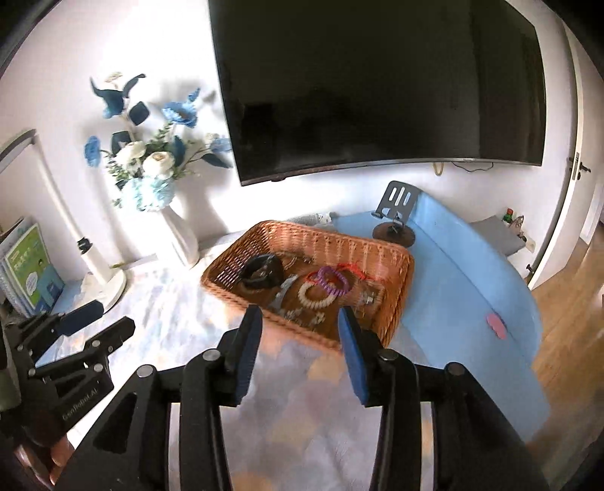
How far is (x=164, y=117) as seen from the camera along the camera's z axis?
1.134ft

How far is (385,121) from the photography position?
334 millimetres

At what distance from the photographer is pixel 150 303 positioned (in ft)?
1.28

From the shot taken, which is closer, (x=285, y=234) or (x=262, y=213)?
(x=285, y=234)

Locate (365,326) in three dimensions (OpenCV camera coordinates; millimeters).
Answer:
(87, 102, 291)

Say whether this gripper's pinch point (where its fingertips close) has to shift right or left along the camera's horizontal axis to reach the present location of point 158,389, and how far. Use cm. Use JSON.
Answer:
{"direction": "left", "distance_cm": 4.8}

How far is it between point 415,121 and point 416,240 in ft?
0.80

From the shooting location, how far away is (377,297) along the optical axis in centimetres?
32.8

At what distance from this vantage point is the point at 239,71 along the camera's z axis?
260mm

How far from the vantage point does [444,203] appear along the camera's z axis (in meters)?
0.58

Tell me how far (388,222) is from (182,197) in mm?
464

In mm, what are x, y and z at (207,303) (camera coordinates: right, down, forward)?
(-166, 92, 382)

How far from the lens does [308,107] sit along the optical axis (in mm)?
309

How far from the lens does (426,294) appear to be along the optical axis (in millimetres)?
335

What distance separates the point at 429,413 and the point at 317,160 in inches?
15.75

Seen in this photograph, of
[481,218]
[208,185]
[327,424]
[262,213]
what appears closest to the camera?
[327,424]

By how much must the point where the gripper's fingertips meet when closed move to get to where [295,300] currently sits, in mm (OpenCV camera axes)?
(-9, 36, 205)

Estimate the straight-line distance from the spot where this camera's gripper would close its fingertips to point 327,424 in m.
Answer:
0.18

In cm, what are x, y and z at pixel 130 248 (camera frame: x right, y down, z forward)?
(-44.8, -0.7, 49.5)

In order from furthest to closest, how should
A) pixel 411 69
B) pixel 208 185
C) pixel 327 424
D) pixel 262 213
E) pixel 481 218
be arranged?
pixel 481 218
pixel 262 213
pixel 208 185
pixel 411 69
pixel 327 424

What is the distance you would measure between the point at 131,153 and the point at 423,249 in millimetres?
566

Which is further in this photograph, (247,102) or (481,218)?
(481,218)

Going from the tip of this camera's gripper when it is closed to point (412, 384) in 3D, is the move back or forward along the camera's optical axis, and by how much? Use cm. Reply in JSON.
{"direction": "back", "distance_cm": 7.3}

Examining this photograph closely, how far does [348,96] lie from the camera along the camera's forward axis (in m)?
0.30

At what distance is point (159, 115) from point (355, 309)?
0.50 meters

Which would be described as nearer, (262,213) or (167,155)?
(167,155)

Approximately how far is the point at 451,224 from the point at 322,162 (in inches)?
10.51
